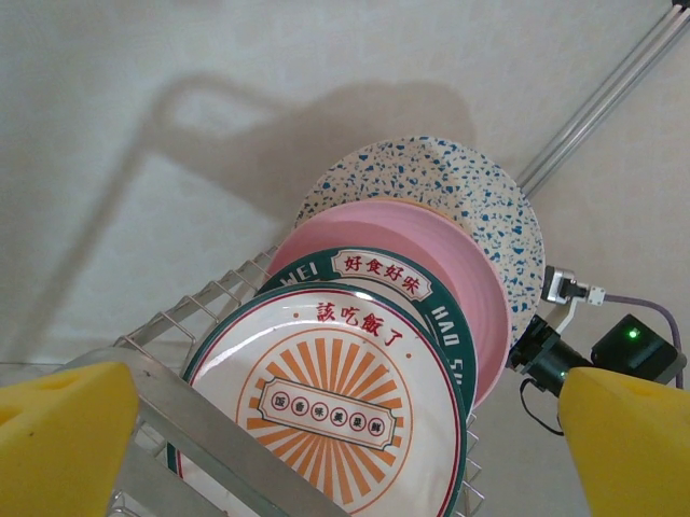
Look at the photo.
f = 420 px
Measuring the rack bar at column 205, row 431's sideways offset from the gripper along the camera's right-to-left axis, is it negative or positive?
positive

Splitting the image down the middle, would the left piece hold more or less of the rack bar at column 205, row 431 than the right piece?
more

